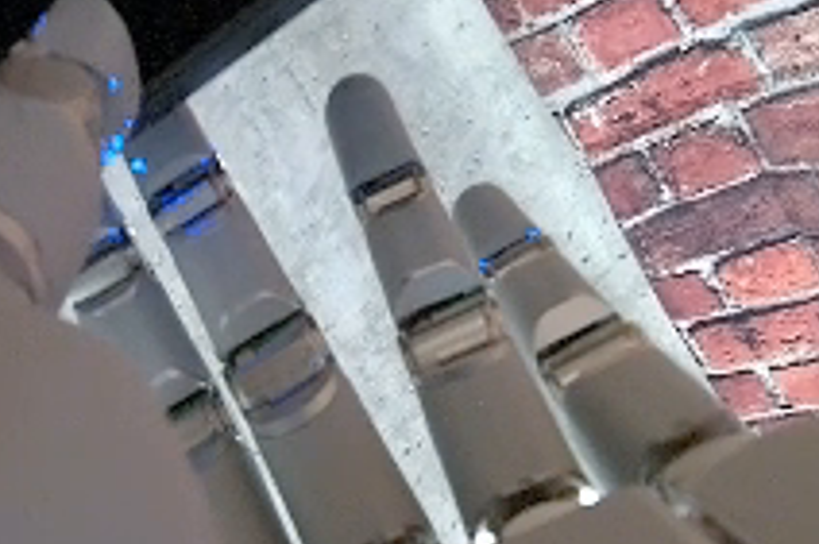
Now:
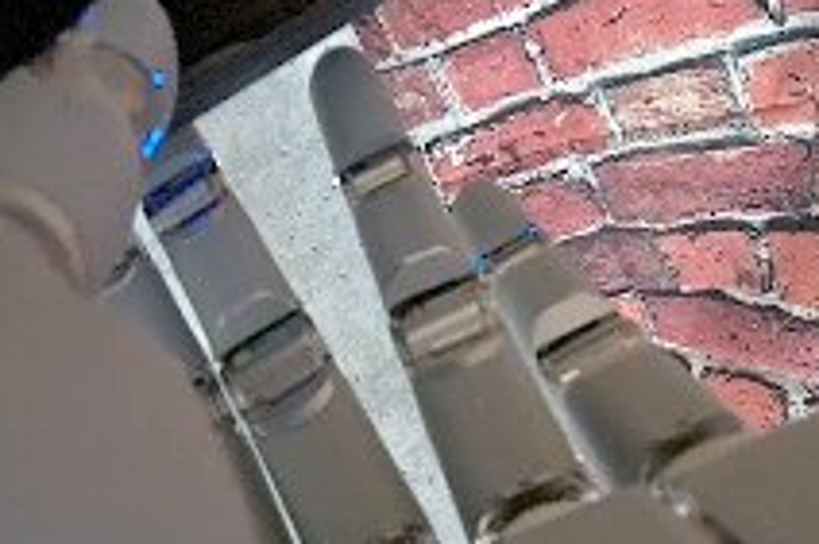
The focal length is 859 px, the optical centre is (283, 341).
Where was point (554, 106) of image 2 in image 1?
[695, 55]
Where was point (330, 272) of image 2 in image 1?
hidden
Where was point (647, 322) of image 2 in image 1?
[814, 271]
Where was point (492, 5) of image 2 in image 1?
out of view
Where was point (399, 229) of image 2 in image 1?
[409, 244]
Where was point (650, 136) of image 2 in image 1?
[803, 74]
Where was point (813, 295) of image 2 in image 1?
out of view
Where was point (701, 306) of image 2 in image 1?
out of view
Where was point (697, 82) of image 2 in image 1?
out of view
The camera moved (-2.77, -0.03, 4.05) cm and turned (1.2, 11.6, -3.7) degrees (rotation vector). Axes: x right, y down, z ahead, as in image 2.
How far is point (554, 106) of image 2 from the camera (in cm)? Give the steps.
Match in image 1: (695, 55)
Lens distortion: small, but non-square pixels can throw off triangulation
Estimated depth: about 74.6 cm
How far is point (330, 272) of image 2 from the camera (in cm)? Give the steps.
Match in image 1: hidden, so can't triangulate
Estimated depth: about 93.5 cm
